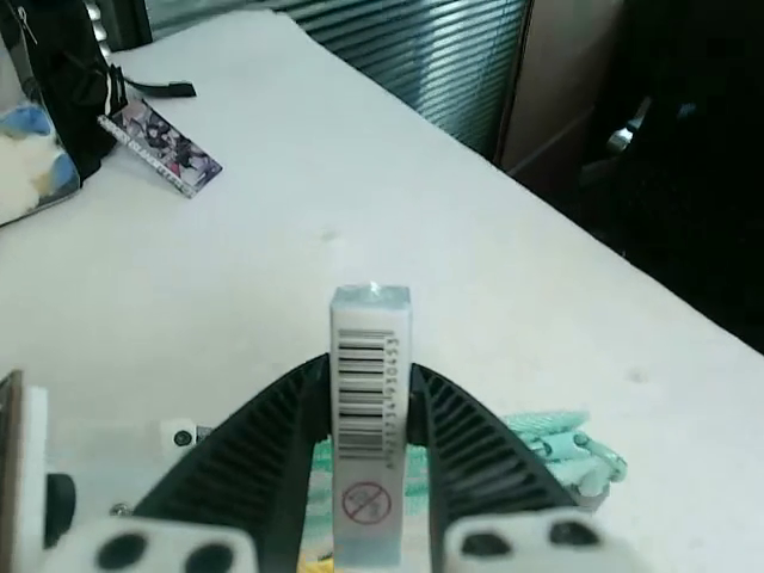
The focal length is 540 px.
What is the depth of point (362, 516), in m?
0.137
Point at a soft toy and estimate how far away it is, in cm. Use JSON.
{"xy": [30, 167], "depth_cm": 40.8}
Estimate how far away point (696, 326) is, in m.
0.449
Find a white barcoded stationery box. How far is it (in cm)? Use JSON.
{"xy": [371, 395], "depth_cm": 12.5}
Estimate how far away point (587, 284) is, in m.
0.464
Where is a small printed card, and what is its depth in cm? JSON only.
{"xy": [161, 146], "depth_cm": 47.3}
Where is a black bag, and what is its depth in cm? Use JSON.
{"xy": [72, 84], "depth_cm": 42.1}
